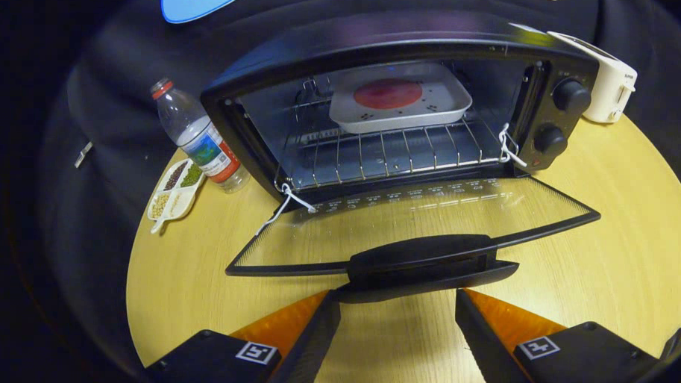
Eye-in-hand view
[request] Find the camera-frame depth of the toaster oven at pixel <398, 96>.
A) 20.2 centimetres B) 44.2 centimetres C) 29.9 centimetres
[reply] C
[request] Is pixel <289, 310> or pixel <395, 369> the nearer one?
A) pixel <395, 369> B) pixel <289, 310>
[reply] B
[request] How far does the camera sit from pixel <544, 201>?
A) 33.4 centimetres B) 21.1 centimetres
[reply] B
